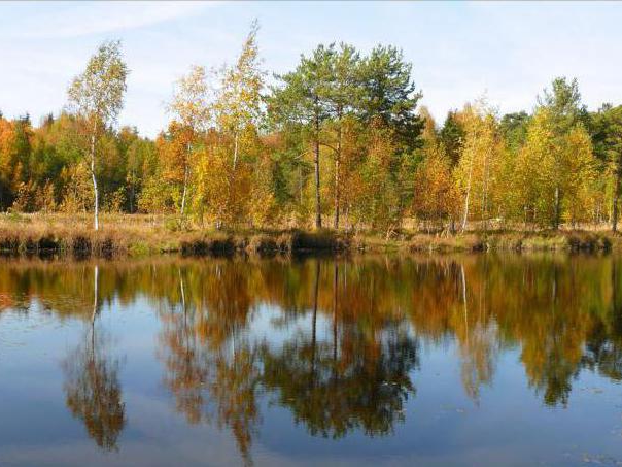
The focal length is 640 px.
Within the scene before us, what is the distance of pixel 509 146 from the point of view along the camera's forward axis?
230 ft

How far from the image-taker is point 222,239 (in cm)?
3913

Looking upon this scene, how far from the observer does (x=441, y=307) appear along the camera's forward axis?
20953 millimetres

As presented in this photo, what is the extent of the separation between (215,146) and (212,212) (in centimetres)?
418

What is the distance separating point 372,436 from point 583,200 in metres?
51.9

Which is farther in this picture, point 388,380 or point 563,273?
point 563,273

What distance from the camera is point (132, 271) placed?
94.8 ft

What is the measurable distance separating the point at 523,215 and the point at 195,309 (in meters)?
38.3

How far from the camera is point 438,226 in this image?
170ft

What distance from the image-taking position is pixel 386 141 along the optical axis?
45.5 m

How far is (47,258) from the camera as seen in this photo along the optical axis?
3350 cm

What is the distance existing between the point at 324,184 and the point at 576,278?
23.9 meters

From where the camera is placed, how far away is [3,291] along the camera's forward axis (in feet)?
71.3

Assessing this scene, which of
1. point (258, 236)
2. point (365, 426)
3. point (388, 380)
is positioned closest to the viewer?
point (365, 426)

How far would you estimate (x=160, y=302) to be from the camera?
69.0ft

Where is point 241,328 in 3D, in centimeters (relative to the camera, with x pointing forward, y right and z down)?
(1704, -185, 252)

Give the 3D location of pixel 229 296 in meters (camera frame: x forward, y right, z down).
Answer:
(22.33, -2.86, 2.19)

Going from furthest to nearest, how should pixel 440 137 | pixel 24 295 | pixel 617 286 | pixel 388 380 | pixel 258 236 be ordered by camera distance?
pixel 440 137
pixel 258 236
pixel 617 286
pixel 24 295
pixel 388 380

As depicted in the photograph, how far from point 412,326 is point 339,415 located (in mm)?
7668

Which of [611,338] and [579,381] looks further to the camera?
[611,338]

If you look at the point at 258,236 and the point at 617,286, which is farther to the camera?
the point at 258,236

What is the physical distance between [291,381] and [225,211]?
28.4 metres

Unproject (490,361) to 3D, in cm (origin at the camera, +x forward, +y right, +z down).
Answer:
(1414, 399, 283)
